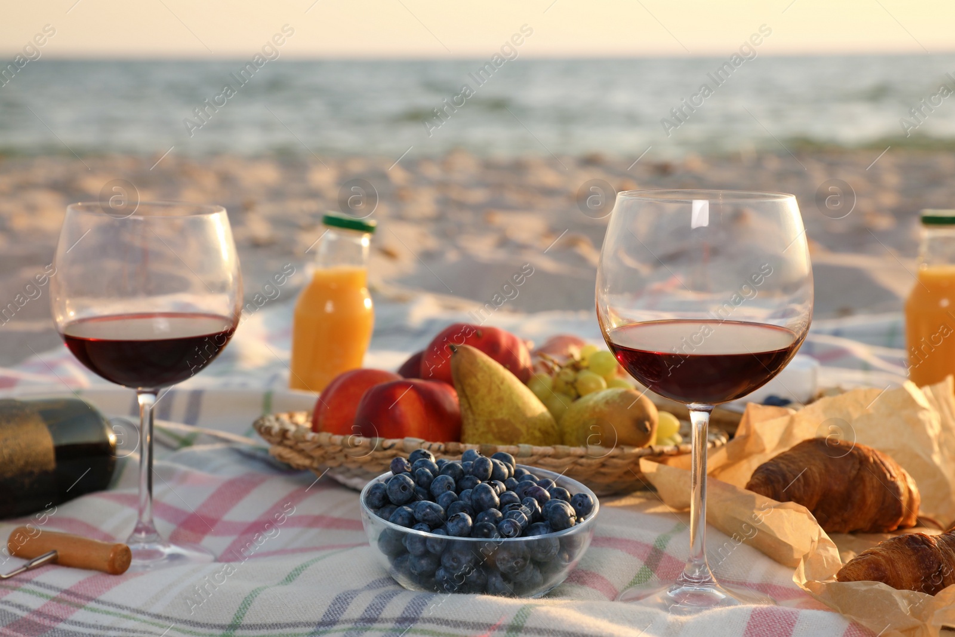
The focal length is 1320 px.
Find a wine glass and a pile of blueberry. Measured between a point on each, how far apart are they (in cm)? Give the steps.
Wine glass: pixel (703, 325), depth: about 69.9 cm
Pile of blueberry: pixel (476, 516), depth: about 71.4 cm
Difference in the image plane: about 15.8 cm
Depth difference = 71.4 - 69.9 = 1.5 cm
Straight-line distance = sqrt(difference in the image plane^2 + depth difference^2) = sqrt(15.8^2 + 1.5^2) = 15.9 cm
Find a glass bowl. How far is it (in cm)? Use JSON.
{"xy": [482, 553], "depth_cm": 70.1}
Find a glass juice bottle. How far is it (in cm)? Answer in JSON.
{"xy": [334, 307], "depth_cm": 113.0}
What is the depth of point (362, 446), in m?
0.848
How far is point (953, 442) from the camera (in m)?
0.886
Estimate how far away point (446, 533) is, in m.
0.704
